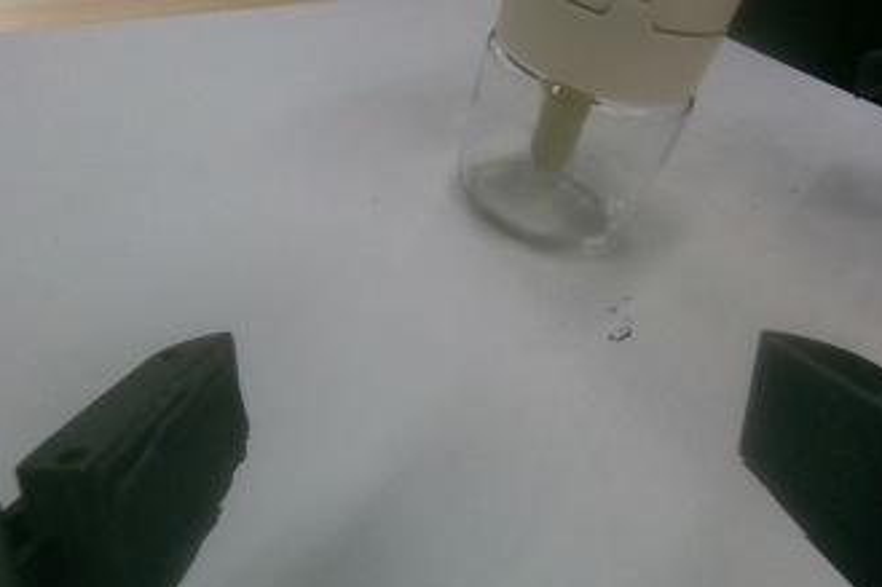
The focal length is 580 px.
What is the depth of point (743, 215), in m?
0.308
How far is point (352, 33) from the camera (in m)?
0.369
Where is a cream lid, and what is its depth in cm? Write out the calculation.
Position in the image: (625, 49)
Edge pixels: (510, 52), (714, 52)
Span in the image = 714 − 510 = 204 px
True span ≈ 6.9 cm
Depth = focal length × true span ÷ span in the image = 580 × 6.9 ÷ 204 = 19.6 cm
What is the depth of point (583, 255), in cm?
25.4
